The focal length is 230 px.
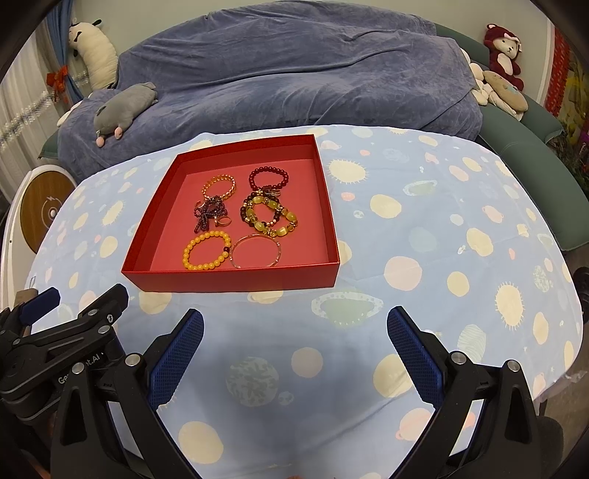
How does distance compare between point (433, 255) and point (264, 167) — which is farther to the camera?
point (264, 167)

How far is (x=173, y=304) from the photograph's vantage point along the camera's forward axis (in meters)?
0.24

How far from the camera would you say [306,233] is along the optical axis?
0.28m

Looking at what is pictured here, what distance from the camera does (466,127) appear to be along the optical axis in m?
0.76

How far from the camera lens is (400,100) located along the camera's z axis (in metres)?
0.74

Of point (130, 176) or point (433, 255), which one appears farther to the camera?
point (130, 176)

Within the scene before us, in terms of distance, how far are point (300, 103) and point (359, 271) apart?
773 mm

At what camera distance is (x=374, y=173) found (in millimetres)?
348

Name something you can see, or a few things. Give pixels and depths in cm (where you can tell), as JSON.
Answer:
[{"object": "bracelets", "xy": [271, 216]}, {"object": "red box", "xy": [236, 282], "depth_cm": 22.1}]

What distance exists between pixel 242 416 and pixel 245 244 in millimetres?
198

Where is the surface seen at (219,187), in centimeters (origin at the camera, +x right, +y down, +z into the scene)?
(-12.4, -9.8, 34.8)

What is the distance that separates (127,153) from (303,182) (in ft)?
3.19

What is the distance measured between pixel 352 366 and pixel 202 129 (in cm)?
94.2

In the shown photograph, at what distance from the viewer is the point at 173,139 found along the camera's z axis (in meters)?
0.79

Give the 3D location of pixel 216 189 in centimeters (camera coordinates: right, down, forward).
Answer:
(-12.8, -9.5, 34.6)

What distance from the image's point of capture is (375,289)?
234mm

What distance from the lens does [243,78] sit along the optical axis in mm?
934

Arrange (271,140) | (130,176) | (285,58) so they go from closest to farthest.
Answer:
1. (271,140)
2. (130,176)
3. (285,58)
